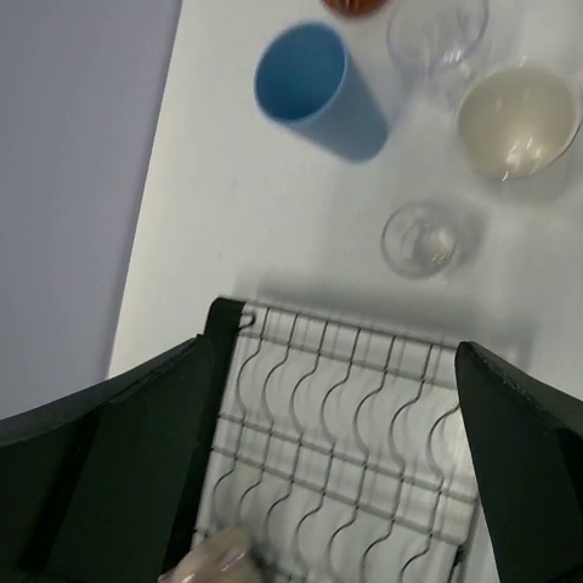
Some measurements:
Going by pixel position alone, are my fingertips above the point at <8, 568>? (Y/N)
Y

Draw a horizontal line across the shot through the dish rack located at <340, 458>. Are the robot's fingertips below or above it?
above

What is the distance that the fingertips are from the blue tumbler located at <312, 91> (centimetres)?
36.7 cm

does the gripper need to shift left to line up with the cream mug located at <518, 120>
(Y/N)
N

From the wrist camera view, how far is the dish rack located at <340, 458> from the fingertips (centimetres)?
34.3 cm

